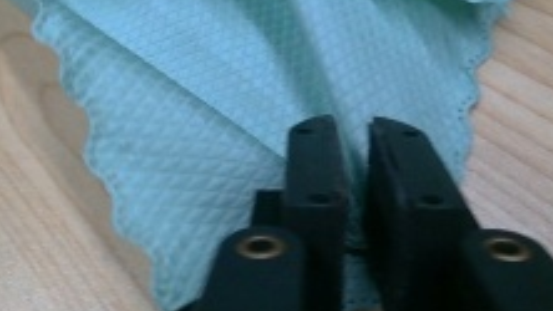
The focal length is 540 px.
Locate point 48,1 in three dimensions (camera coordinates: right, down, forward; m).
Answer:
(-0.056, -0.038, 0.135)

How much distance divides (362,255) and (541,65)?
0.239 feet

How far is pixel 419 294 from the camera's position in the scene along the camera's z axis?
0.07 meters

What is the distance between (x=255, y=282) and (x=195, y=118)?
50 mm

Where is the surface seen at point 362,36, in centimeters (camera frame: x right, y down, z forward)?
(1.8, -2.5, 11.2)

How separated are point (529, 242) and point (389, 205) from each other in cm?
1.9

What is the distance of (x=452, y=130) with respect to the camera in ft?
0.34

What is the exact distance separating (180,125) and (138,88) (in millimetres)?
15

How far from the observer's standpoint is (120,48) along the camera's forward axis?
0.401ft

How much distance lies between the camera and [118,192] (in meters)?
0.10

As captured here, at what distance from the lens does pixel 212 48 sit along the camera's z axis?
121 mm

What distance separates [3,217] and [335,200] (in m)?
0.08

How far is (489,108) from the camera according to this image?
4.69 inches

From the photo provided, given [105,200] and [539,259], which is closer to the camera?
[539,259]

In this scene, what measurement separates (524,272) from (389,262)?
0.02 m

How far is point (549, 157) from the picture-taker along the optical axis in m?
0.12

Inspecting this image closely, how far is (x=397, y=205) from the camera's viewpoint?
0.07m

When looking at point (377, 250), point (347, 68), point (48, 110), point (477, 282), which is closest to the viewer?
point (477, 282)

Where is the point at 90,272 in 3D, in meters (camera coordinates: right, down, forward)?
(-0.036, 0.023, 0.109)

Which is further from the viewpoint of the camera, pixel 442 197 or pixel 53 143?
pixel 53 143

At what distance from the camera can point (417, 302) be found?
2.89 inches

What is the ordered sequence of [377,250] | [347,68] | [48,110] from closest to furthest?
[377,250] → [347,68] → [48,110]

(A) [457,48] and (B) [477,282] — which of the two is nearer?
(B) [477,282]
